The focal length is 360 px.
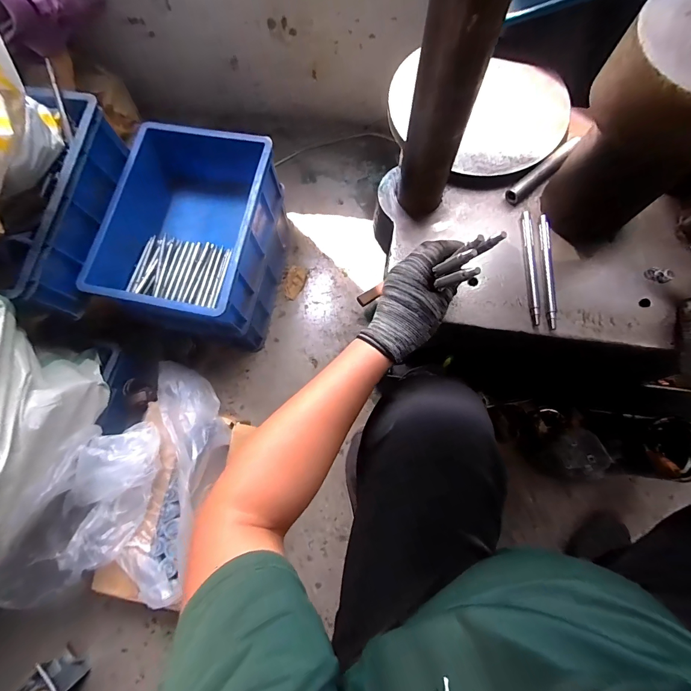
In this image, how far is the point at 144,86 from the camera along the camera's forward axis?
101.3cm

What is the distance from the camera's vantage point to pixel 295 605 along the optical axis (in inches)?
10.86

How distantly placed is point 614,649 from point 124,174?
1004mm

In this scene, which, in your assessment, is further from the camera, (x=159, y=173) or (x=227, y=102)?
(x=227, y=102)

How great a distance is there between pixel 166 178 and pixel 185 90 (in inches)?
14.53

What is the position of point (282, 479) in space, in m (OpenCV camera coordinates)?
(-0.062, 0.132, 0.355)

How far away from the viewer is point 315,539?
2.671ft

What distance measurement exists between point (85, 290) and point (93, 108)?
333mm

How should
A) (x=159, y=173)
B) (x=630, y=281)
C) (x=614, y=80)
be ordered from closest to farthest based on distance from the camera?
(x=614, y=80) < (x=630, y=281) < (x=159, y=173)

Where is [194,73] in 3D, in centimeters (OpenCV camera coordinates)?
(-41.4, -74.4, 98.4)

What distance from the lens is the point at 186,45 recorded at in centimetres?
92.9

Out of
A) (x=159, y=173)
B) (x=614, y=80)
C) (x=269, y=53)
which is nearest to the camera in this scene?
(x=614, y=80)

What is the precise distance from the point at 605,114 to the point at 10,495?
0.95 meters

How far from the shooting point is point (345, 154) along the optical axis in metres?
1.06

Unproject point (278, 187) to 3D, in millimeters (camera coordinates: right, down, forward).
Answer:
(-157, -374, 852)

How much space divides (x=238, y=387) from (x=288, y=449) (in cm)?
57.6

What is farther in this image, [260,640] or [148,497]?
[148,497]

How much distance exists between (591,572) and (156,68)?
4.567ft

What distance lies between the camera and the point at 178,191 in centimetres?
88.7

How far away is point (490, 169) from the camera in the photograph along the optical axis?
51.2cm

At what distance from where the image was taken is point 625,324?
18.45 inches

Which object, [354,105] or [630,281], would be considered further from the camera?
[354,105]

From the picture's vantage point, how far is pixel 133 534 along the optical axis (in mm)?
712
